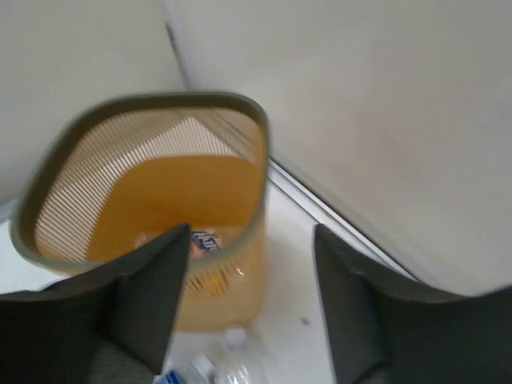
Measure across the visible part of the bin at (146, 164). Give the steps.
Actual size ≈ 24.6 cm
Opposite edges: (18, 206), (264, 213)
Apparent size = √((264 - 18)² + (213 - 206)²) = 246 px
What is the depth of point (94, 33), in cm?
66.7
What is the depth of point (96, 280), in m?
0.08
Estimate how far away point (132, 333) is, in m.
0.08
